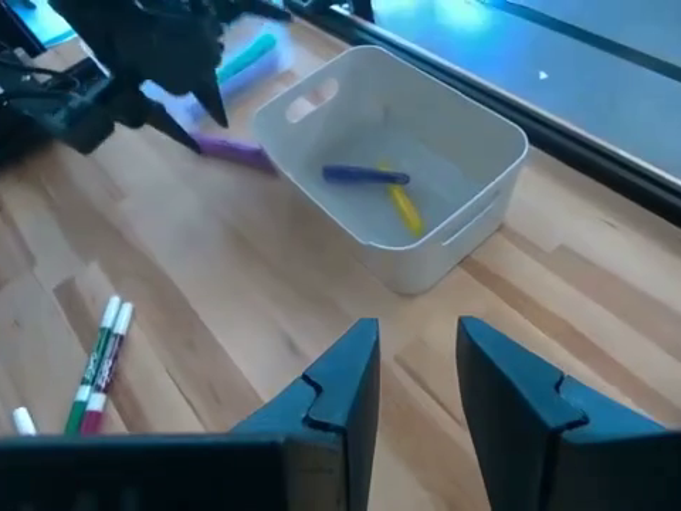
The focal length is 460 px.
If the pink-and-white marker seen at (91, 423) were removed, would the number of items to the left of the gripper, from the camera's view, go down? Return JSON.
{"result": "yes"}
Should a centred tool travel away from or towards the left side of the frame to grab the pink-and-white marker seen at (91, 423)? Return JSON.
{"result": "towards"}
